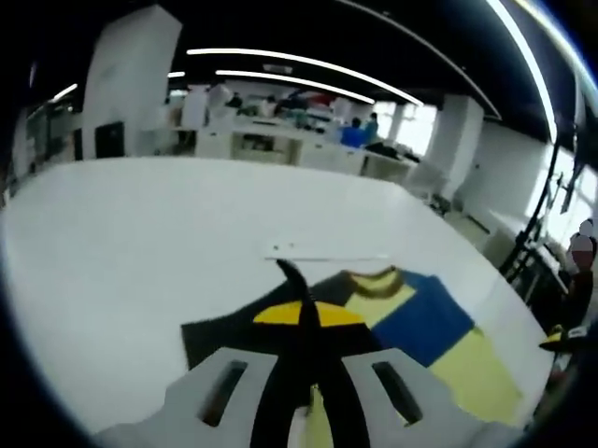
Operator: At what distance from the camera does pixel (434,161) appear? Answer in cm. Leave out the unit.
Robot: 366.7
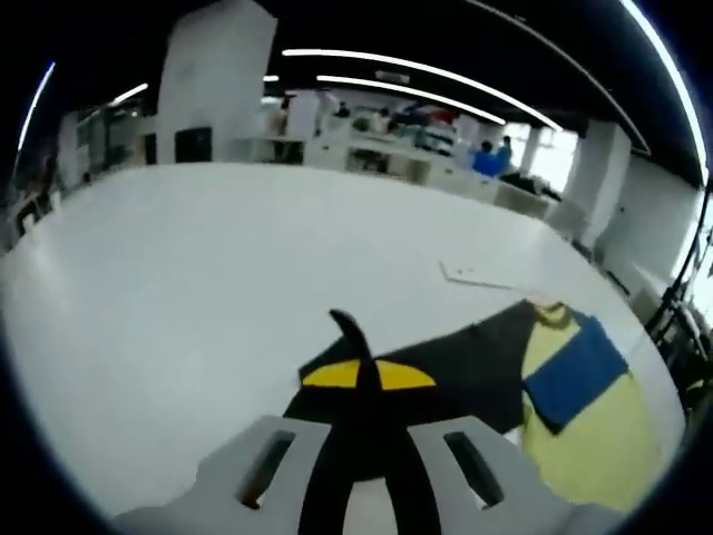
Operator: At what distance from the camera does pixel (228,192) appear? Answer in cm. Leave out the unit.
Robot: 53.9
